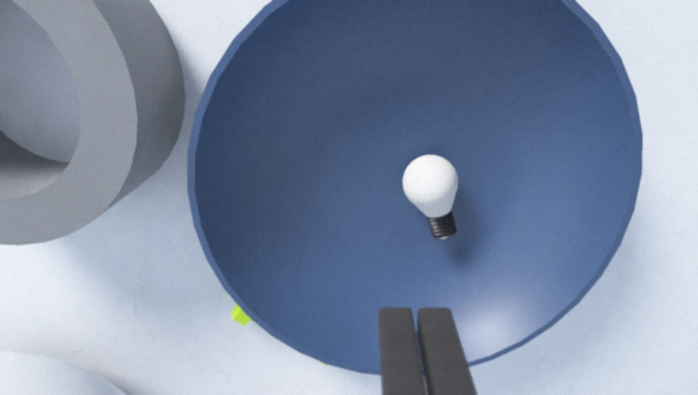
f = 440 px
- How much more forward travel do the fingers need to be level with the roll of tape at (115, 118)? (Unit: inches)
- 2.9 in.
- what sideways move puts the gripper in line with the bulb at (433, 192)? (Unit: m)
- Best guess: 0.019 m right.
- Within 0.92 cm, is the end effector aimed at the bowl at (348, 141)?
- no
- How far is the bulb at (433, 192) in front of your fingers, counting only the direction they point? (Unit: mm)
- Around 98 mm forward.
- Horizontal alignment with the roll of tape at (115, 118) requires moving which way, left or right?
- For the roll of tape at (115, 118), it's left.
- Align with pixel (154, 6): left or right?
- Left, I think.
